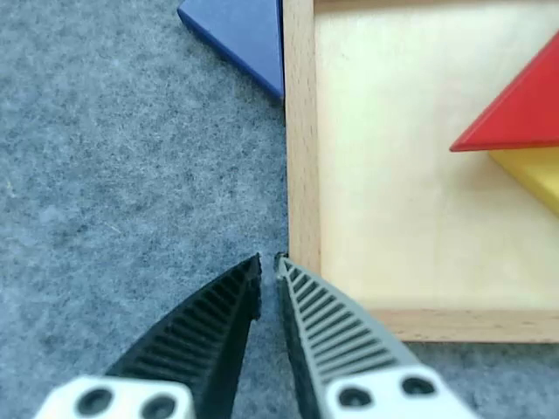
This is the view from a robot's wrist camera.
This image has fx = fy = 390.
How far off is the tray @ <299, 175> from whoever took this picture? about 125 mm
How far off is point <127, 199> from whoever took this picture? about 139 mm
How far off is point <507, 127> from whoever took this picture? about 107 mm
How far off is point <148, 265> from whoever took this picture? about 137 mm
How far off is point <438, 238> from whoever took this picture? about 125 mm
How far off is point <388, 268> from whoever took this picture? about 126 mm
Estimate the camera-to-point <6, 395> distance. about 139 mm
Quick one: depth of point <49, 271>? about 140 mm
